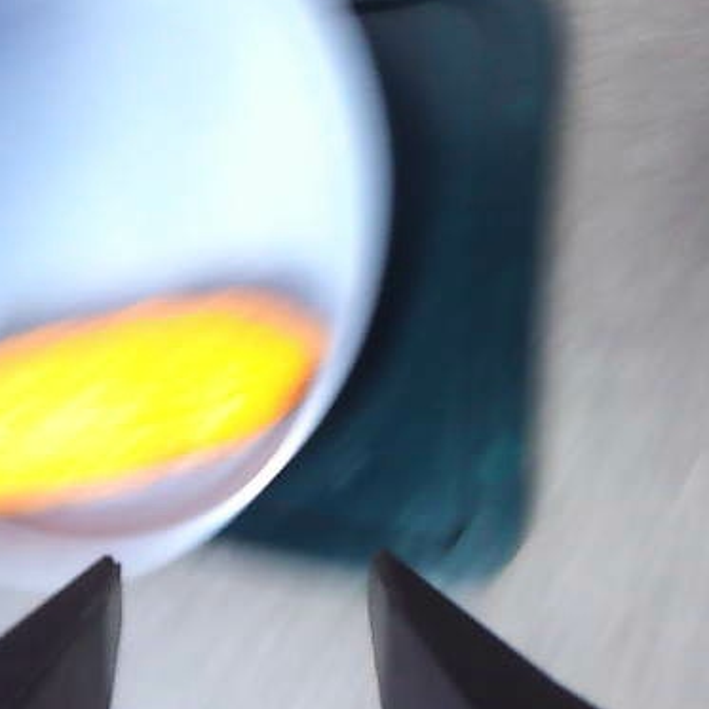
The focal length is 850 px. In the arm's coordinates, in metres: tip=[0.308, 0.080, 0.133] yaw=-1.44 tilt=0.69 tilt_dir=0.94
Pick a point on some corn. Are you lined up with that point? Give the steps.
Corn: pixel (86, 403)
Spot straight below the gripper: (459, 528)
Gap right in the picture ≈ -0.081 m
Gap up in the picture ≈ 0.030 m
Picture right, in the arm's axes = (cos(yaw), sin(yaw)) = (cos(-1.44), sin(-1.44)) = (0.130, -0.991)
Picture up, in the arm's axes = (-sin(yaw), cos(yaw)) = (0.991, 0.130)
Move = gap right × picture right + gap up × picture up = -0.081 × (0.130, -0.991) + 0.030 × (0.991, 0.130) = (0.019, 0.084) m
New position = tip + move = (0.308, 0.080) + (0.019, 0.084) = (0.327, 0.164) m
Distance to move = √(0.019² + 0.084²) = 0.086 m
Lined up (within 0.02 m)? 0.086 ≥ 0.02, so no
